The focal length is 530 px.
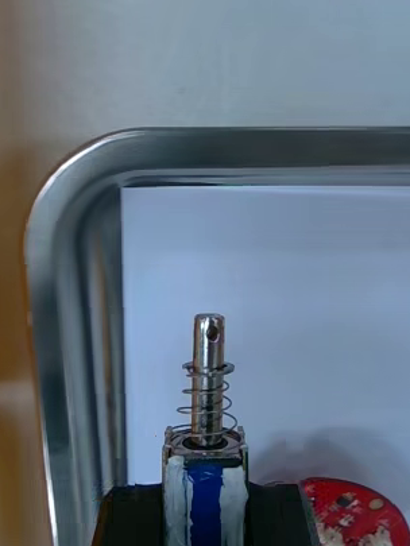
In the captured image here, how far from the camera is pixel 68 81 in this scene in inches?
6.93

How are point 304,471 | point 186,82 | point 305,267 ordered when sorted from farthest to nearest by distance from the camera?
point 304,471 > point 305,267 > point 186,82

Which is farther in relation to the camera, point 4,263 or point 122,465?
point 122,465

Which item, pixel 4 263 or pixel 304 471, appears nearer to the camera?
pixel 4 263

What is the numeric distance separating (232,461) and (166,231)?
0.108m

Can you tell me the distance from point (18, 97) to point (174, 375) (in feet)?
0.383

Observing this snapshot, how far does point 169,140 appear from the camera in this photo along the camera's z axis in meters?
0.154

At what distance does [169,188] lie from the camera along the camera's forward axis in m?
0.186

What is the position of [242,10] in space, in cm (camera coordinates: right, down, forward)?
(1.3, -8.9, 17.5)

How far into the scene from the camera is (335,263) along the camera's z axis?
0.669 ft

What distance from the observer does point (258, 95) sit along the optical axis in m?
0.184

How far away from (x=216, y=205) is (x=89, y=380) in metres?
0.079

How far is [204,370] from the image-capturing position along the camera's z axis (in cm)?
10.2

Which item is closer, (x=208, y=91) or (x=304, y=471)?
(x=208, y=91)

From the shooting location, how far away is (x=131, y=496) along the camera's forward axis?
0.101 meters

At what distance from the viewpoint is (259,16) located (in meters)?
0.177

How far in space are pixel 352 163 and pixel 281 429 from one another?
117mm

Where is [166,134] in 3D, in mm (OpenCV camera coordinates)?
(-11, -41, 153)

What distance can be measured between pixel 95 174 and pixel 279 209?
0.072 metres

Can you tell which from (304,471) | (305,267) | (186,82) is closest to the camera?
(186,82)

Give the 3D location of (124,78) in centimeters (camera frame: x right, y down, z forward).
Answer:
(-2.7, -6.6, 17.8)

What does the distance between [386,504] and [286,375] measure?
0.070 metres

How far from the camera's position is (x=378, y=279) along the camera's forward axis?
208 millimetres
